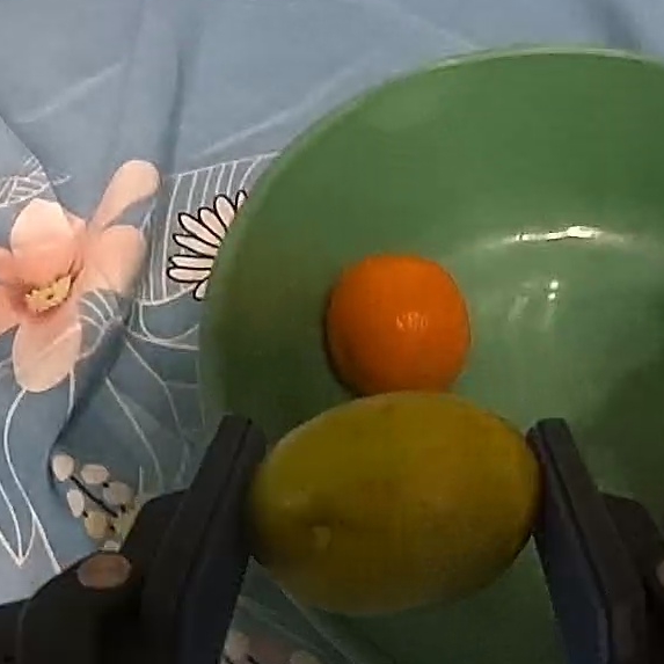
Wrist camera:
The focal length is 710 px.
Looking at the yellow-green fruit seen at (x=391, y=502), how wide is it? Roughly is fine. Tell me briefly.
The yellow-green fruit seen at (x=391, y=502): about 4cm.
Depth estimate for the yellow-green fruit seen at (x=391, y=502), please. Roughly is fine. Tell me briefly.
Roughly 9cm.
